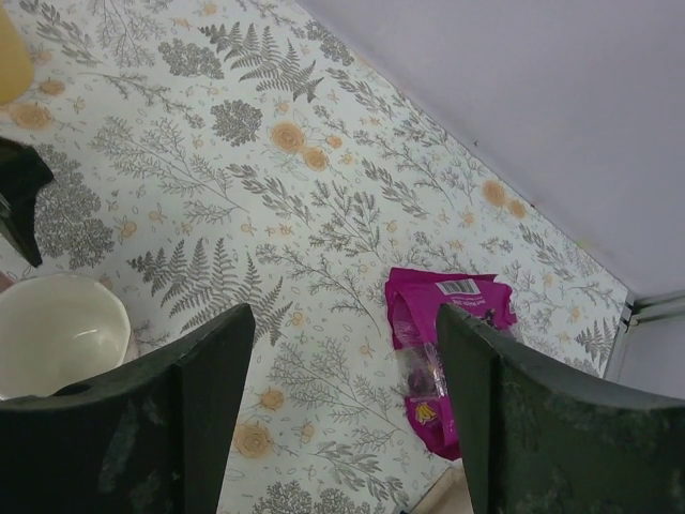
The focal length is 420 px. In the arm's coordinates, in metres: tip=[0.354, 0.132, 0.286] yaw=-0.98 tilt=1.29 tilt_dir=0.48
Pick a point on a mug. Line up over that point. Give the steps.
Mug: at (65, 327)
Going straight down, the gripper lands at: (243, 391)
Error right in the picture ≈ -0.139 m
Error up in the picture ≈ 0.035 m
Picture right, in the arm's axes = (cos(yaw), sin(yaw)) = (cos(-0.98), sin(-0.98)) = (0.557, -0.830)
Picture up, in the arm's axes = (-sin(yaw), cos(yaw)) = (0.830, 0.557)
Move = error right × picture right + error up × picture up = -0.139 × (0.557, -0.830) + 0.035 × (0.830, 0.557) = (-0.048, 0.135) m
Goal = tip + move = (0.354, 0.132) + (-0.048, 0.135) = (0.306, 0.267) m
Distance to move = √((-0.048)² + 0.135²) = 0.143 m
Lined up to begin with (within 0.02 m)? 0.143 ≥ 0.02, so no
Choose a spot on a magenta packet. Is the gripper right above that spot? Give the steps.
Magenta packet: at (414, 293)
Going straight down, the gripper lands at: (243, 391)
Error right in the picture ≈ 0.155 m
Error up in the picture ≈ 0.093 m
Picture right, in the arm's axes = (cos(yaw), sin(yaw)) = (cos(-0.98), sin(-0.98)) = (0.557, -0.830)
Picture up, in the arm's axes = (-sin(yaw), cos(yaw)) = (0.830, 0.557)
Move = error right × picture right + error up × picture up = 0.155 × (0.557, -0.830) + 0.093 × (0.830, 0.557) = (0.164, -0.077) m
Goal = tip + move = (0.354, 0.132) + (0.164, -0.077) = (0.518, 0.055) m
Distance to move = √(0.164² + (-0.077)²) = 0.181 m
Lined up (within 0.02 m)? 0.181 ≥ 0.02, so no
